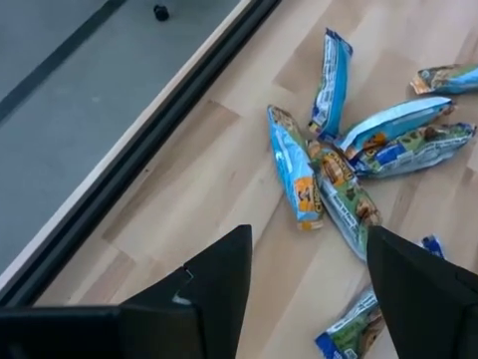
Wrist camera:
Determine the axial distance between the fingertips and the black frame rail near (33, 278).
12.6 cm

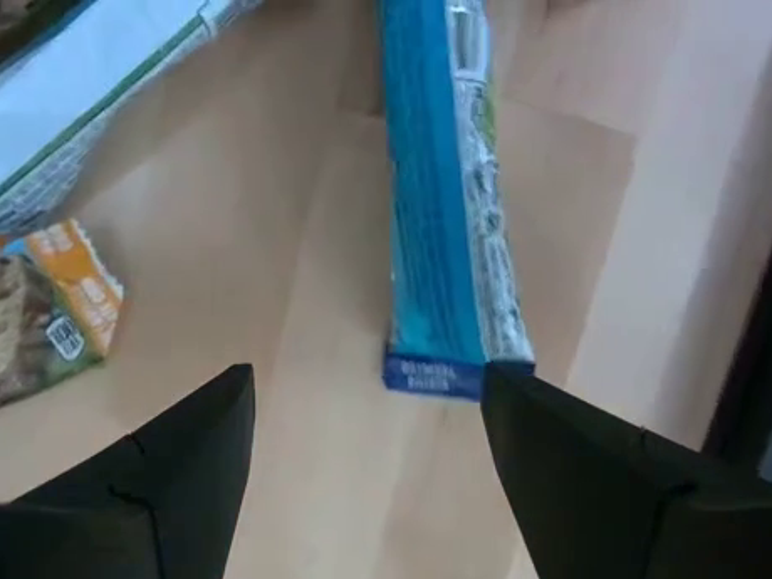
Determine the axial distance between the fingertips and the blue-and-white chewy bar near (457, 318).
2.8 cm

